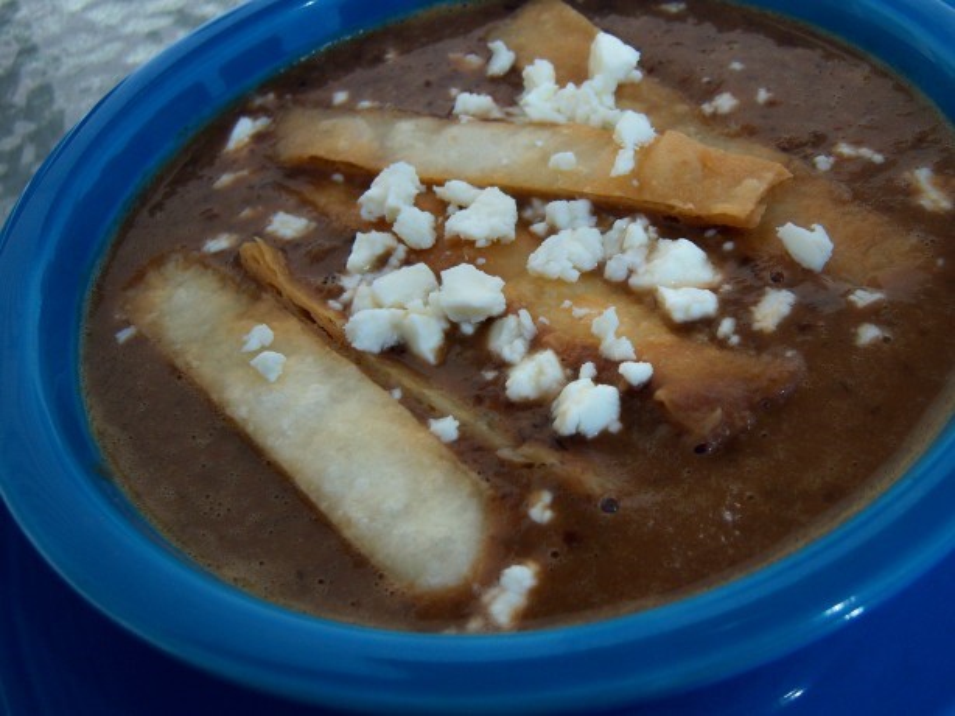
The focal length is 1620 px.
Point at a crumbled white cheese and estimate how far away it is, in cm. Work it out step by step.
Location: (675, 266)
Endpoints: (630, 276), (713, 265)
Size in the image = √((713 - 630)² + (276 - 265)²) = 84 px
Real size ≈ 1.1 cm
Distance = focal length · real size / size in the image = 1620 · 1.1 / 84 = 21.2 cm
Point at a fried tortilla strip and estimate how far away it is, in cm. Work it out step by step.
Location: (529, 154)
Endpoints: (277, 131), (786, 178)
Size in the image = √((786 - 277)² + (178 - 131)²) = 511 px
Real size ≈ 7.6 cm
Distance = focal length · real size / size in the image = 1620 · 7.6 / 511 = 24.1 cm
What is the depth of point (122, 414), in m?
0.226
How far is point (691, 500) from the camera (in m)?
0.200
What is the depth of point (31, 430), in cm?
21.3
